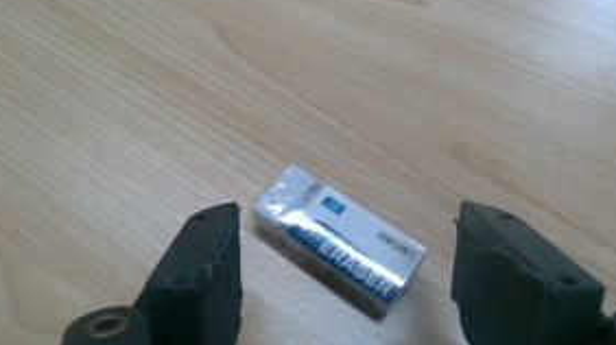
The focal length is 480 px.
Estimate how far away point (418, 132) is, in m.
0.146
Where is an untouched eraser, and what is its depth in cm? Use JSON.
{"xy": [309, 217], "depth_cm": 12.0}
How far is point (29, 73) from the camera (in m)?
0.158
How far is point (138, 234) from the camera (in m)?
0.131
